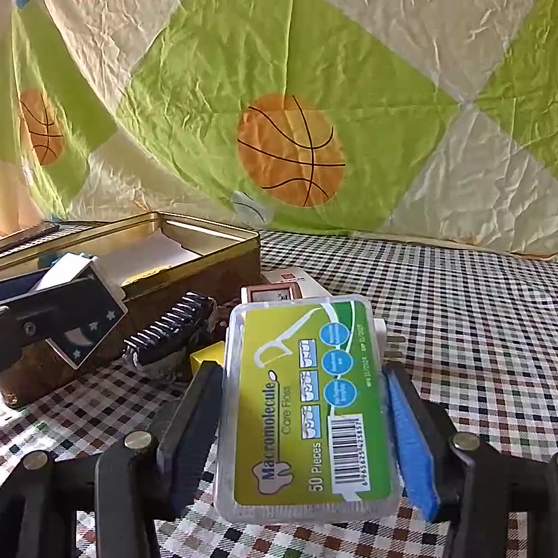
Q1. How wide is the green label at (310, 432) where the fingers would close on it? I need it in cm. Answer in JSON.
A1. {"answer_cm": 4.2}

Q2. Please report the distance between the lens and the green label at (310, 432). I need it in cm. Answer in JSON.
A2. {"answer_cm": 9.5}

